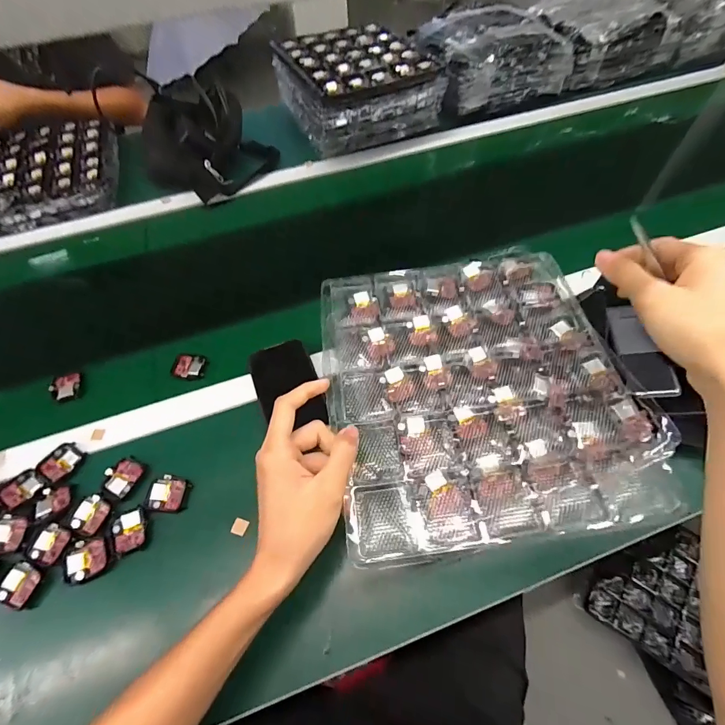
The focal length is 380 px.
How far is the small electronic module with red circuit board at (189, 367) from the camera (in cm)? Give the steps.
Endpoints: (171, 367), (206, 367)
Actual span ≈ 4.7 cm
Apparent span = 206 - 171 = 35 px
Distance from the camera = focal length * actual span / apparent span = 380 * 4.7 / 35 = 51.0 cm
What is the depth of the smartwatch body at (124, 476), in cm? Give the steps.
Endpoints: (137, 460), (106, 495)
Actual span ≈ 5.4 cm
Apparent span = sqrt((137 - 106)^2 + (495 - 460)^2) = 47 px
Distance from the camera = focal length * actual span / apparent span = 380 * 5.4 / 47 = 43.7 cm
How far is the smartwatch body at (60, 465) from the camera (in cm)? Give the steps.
Endpoints: (44, 479), (77, 446)
Actual span ≈ 5.4 cm
Apparent span = sqrt((77 - 44)^2 + (479 - 446)^2) = 47 px
Distance from the camera = focal length * actual span / apparent span = 380 * 5.4 / 47 = 43.7 cm
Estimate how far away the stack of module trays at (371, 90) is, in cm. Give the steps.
Endpoints: (284, 105), (443, 66)
Actual span ≈ 33.8 cm
Apparent span = sqrt((443 - 284)^2 + (105 - 66)^2) = 164 px
Distance from the camera = focal length * actual span / apparent span = 380 * 33.8 / 164 = 78.3 cm
